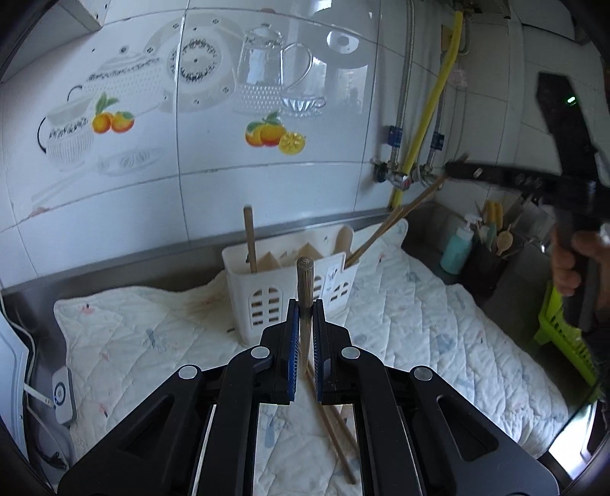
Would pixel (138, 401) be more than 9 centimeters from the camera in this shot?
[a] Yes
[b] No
[a] Yes
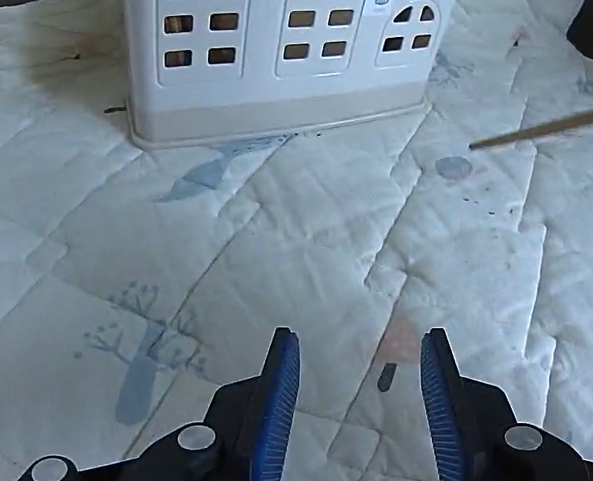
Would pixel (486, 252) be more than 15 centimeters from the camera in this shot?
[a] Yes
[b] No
[a] Yes
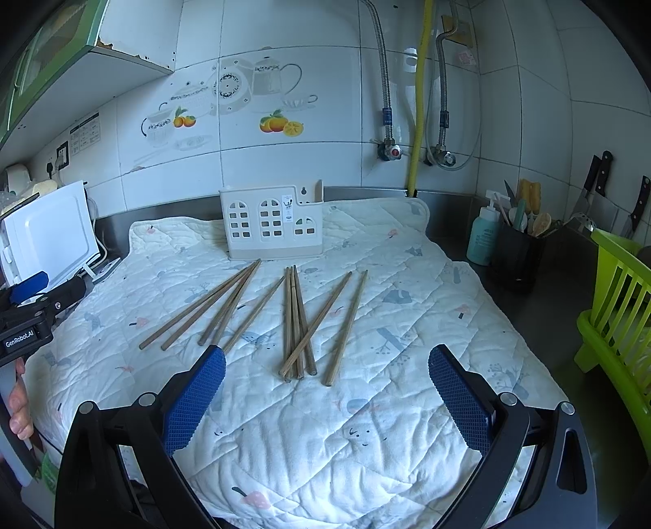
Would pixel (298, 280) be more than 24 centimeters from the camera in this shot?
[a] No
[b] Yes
[b] Yes
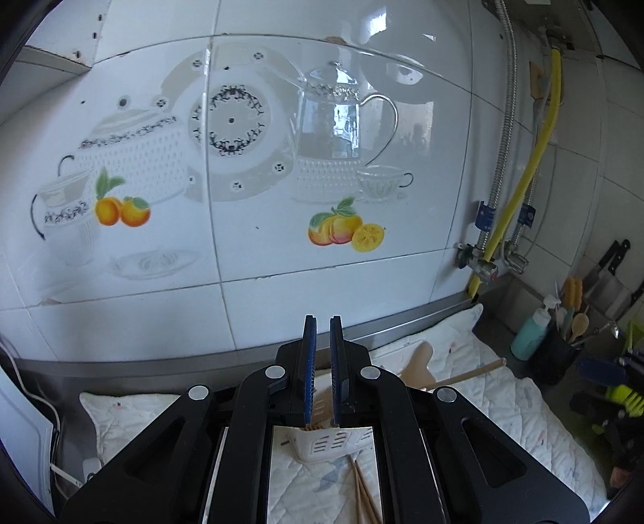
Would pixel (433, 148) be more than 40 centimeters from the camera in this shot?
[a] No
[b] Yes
[a] No
